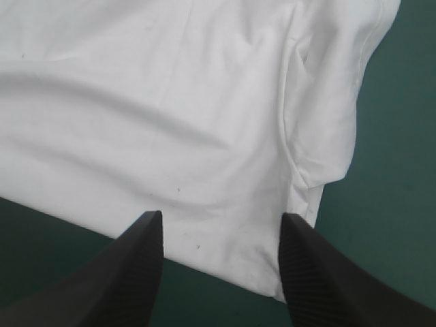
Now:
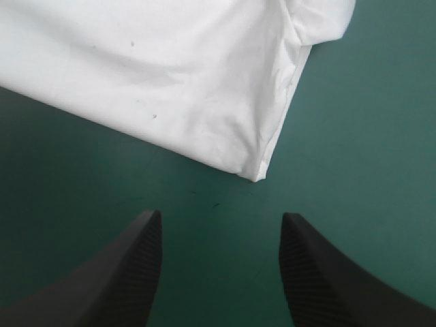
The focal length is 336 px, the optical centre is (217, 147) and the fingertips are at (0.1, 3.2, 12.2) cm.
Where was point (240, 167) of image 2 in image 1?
[274, 291]
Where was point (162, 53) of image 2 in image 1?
[201, 194]
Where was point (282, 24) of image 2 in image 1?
[290, 171]
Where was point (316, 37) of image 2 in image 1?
[320, 181]
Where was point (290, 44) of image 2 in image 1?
[299, 188]
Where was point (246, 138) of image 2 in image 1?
[274, 265]
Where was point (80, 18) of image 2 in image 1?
[140, 174]
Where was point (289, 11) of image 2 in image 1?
[294, 161]
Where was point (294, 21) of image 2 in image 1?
[299, 169]
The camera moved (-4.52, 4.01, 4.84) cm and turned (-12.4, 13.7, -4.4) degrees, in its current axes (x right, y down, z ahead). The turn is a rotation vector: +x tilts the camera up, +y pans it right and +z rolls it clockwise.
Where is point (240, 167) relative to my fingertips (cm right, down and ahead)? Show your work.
Same point in image 1: (274, 291)
Lens distortion: small
Without the rotation = (274, 291) rotated by (12.4, -13.7, 4.4) degrees = (184, 211)
Shift in x = 184 - 240 = -56 px
Pixels from centre = 184 - 217 = -33 px
Depth = (focal length · move right - pixels from centre · move ahead) / shift = (336 · (-4.52) - (-33) · 4.84) / (-56) = (-1518.72 - (-159.72)) / (-56) = -1359 / (-56) = 24.3 cm
Right of the camera = (x - centre x) · depth / focal length = (240 - 217) · 24.3 / 336 = 1.7 cm
Down from the camera = (y - centre y) · depth / focal length = (167 - 147) · 24.3 / 336 = 1.4 cm
Offset = (right, down, depth) - fingertips = (1.7, 1.4, 24.3) - (0.1, 3.2, 12.2) = (1.6, -1.8, 12.1) cm
Would closing now pinch that exact spot? no
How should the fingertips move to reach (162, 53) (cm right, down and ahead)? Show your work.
Same point in image 1: (201, 194)
Lens distortion: small
Without the rotation = (201, 194) rotated by (12.4, -13.7, 4.4) degrees = (117, 116)
Shift in y = 116 - 53 = 63 px
Pixels from centre = 116 - 147 = -31 px
Depth = (focal length · move down - pixels from centre · move ahead) / shift = (336 · 4.01 - (-31) · 4.84) / 63 = (1347.36 - (-150.04)) / 63 = 1497.4 / 63 = 23.8 cm
Right of the camera = (x - centre x) · depth / focal length = (162 - 217) · 23.8 / 336 = -3.9 cm
Down from the camera = (y - centre y) · depth / focal length = (53 - 147) · 23.8 / 336 = -6.7 cm
Offset = (right, down, depth) - fingertips = (-3.9, -6.7, 23.8) - (0.1, 3.2, 12.2) = (-4.0, -9.9, 11.6) cm
Would closing now pinch that exact spot? no
